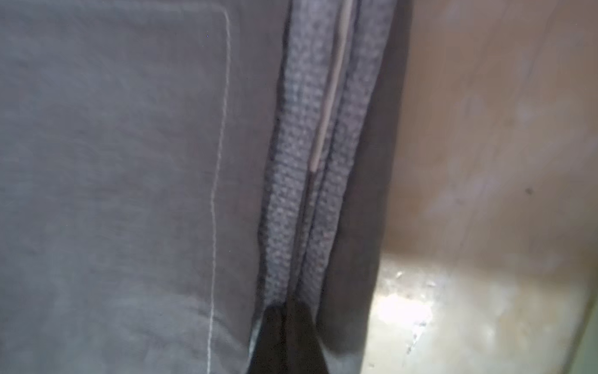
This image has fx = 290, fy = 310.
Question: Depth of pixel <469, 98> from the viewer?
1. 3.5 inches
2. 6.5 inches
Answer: 1.

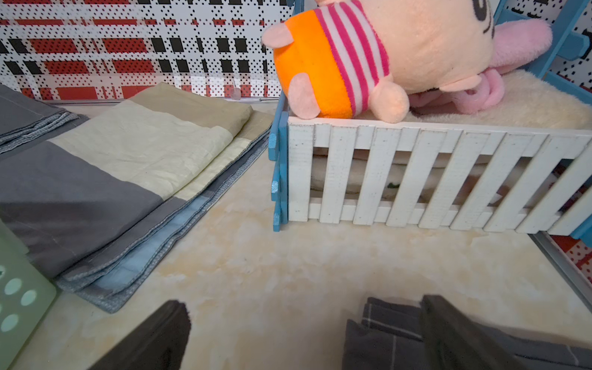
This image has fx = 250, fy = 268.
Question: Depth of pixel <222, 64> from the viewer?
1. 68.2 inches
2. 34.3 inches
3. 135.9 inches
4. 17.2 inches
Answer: 4.

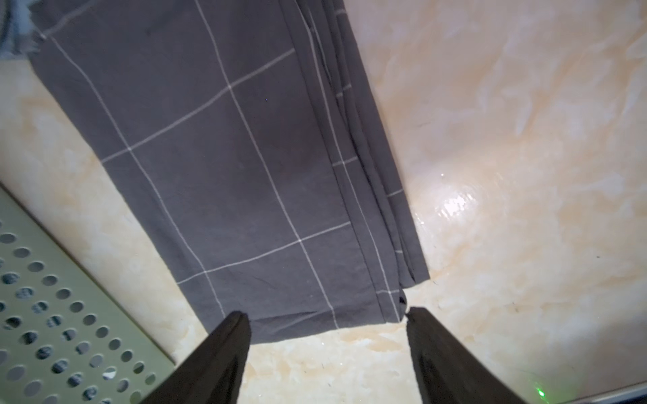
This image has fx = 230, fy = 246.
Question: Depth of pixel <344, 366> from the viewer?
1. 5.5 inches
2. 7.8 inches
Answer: 2.

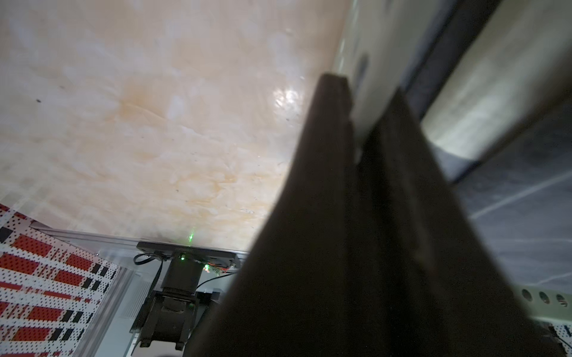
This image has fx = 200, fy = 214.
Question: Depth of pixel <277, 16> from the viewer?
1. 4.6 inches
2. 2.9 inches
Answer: 1.

